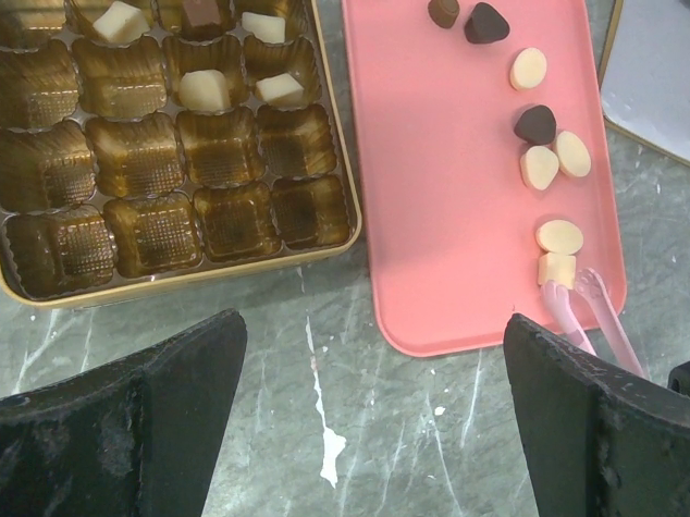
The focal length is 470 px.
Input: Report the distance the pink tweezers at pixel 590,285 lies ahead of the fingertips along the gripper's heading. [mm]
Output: 154 millimetres.
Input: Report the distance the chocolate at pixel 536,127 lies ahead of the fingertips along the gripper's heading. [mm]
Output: 240 millimetres.
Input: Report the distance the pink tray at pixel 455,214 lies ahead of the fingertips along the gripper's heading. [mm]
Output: 176 millimetres.
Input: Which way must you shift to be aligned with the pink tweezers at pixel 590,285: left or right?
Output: It's right for the pink tweezers at pixel 590,285.
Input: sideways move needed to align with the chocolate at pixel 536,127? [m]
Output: 0.118 metres to the right, more or less.
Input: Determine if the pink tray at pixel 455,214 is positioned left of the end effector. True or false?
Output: false
